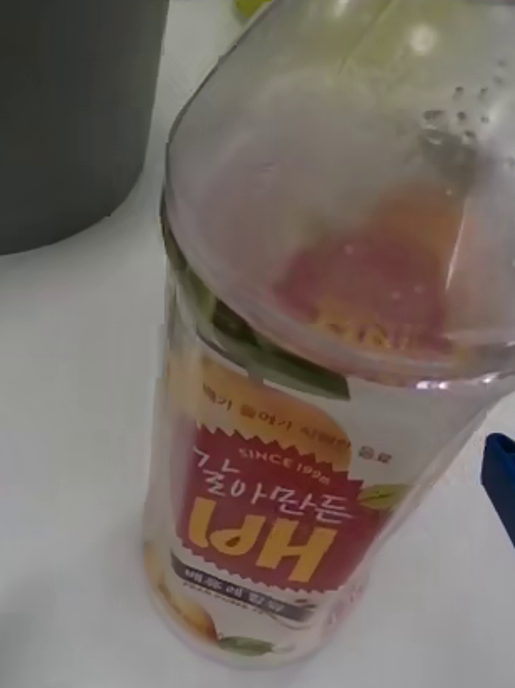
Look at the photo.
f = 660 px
How far from pixel 462,539 is pixel 171,544 in centimetres? Write numbers in words.
eleven centimetres
Distance between pixel 502,584 and the bottle near 379,239 please
(in centimetres) Write numbers in words.
eighteen centimetres
In the actual world, pixel 244,14 is how far from pixel 431,292 in centimetres? Write numbers in words.
forty-one centimetres
Check whether the distance from the camera to pixel 307,232 exceeds 3 centimetres. Return a boolean.
true
If you measured from the camera, would the bottle near 379,239 or pixel 244,14 be closer?
the bottle near 379,239
Which is nearer to us in this shot, pixel 171,544 or pixel 502,584?
pixel 171,544
Report the depth value at pixel 462,539. (in centimetres) Write numbers in words.
twenty-three centimetres
please estimate depth for pixel 20,593
(in centimetres) Write numbers in words.
twenty centimetres
